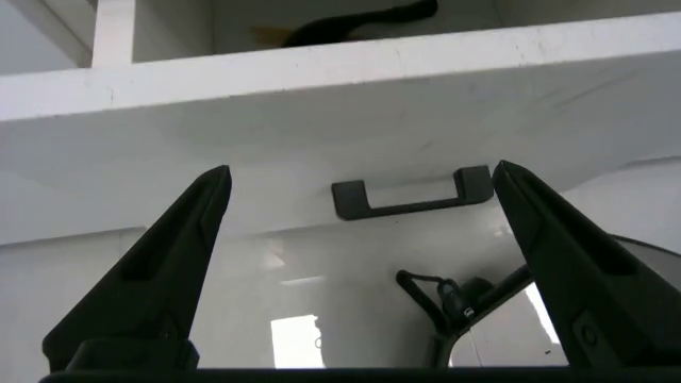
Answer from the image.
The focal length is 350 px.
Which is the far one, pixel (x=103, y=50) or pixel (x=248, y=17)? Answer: pixel (x=248, y=17)
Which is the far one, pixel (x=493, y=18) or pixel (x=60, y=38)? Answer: pixel (x=493, y=18)
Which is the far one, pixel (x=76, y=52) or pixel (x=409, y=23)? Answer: pixel (x=409, y=23)
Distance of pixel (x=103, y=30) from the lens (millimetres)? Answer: 178 millimetres
